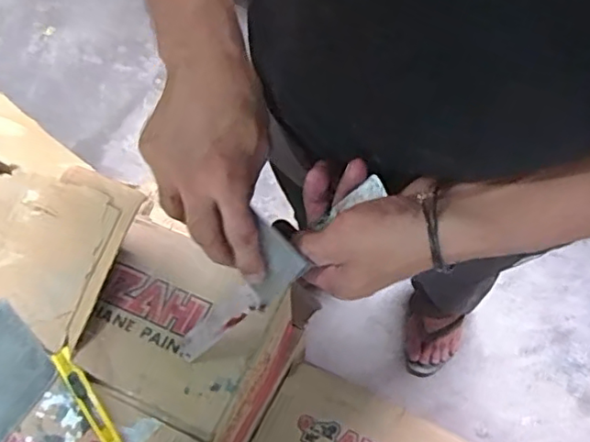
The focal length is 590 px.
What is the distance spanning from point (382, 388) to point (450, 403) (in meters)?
0.145

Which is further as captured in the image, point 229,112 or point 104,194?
point 104,194

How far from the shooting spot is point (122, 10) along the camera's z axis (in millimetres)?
1571

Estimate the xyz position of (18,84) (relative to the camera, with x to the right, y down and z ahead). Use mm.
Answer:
(-679, -339, 1525)

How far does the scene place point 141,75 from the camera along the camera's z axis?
59.27 inches

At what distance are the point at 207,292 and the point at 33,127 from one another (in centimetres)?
55.8

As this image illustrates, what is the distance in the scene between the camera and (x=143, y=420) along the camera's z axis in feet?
1.854

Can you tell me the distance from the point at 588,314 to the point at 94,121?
4.057ft

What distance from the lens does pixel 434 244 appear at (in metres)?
0.362

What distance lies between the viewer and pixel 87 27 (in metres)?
1.579

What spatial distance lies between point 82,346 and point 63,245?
0.331 ft

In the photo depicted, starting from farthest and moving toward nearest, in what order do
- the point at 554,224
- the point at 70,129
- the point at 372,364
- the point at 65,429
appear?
the point at 70,129, the point at 372,364, the point at 65,429, the point at 554,224

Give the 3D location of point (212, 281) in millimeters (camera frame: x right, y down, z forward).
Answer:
(-84, 62, 624)

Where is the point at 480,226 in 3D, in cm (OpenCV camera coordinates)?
(11.4, 0.4, 35.1)

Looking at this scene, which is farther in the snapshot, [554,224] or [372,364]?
[372,364]

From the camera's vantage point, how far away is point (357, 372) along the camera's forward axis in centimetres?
121.9

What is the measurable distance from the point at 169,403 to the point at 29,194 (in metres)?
0.256

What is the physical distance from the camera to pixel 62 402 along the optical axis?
574 millimetres

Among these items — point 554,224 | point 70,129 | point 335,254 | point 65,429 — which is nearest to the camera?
point 554,224

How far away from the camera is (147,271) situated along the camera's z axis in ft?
2.078

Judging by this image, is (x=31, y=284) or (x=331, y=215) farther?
(x=31, y=284)

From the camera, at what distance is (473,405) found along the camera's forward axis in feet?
3.885

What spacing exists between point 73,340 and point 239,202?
0.265 m
